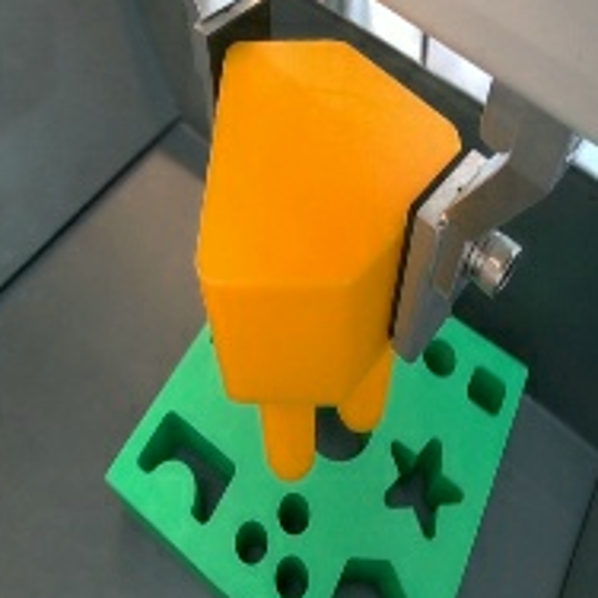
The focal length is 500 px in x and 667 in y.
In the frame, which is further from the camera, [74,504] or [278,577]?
[74,504]

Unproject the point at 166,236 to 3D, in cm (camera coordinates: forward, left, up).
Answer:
(49.3, 13.0, 4.6)

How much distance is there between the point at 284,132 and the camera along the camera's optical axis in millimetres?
129

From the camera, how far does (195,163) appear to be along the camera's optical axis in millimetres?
538

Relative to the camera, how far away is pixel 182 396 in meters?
0.366

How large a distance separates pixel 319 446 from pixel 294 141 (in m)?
0.303

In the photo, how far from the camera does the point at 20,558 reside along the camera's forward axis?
358mm

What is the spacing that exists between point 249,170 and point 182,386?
0.267 meters

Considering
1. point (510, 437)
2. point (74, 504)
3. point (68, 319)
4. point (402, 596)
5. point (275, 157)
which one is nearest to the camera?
point (275, 157)

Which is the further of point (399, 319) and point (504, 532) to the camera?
point (504, 532)

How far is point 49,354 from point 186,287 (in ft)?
0.414

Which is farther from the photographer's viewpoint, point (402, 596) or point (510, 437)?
point (510, 437)

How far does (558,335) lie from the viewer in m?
0.400

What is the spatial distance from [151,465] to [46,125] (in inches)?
11.10

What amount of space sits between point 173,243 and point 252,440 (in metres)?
0.201

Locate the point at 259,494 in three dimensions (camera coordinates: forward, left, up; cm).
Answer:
(33.7, 2.7, -10.1)

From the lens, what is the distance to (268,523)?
1.077ft

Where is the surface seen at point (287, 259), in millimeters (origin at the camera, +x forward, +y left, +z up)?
(111, 2, 7)

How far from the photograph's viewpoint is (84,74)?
505 mm

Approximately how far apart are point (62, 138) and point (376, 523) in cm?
40.1

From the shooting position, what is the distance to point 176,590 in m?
0.353

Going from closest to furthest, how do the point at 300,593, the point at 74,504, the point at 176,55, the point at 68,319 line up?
the point at 300,593 < the point at 74,504 < the point at 68,319 < the point at 176,55

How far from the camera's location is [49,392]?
0.416 m
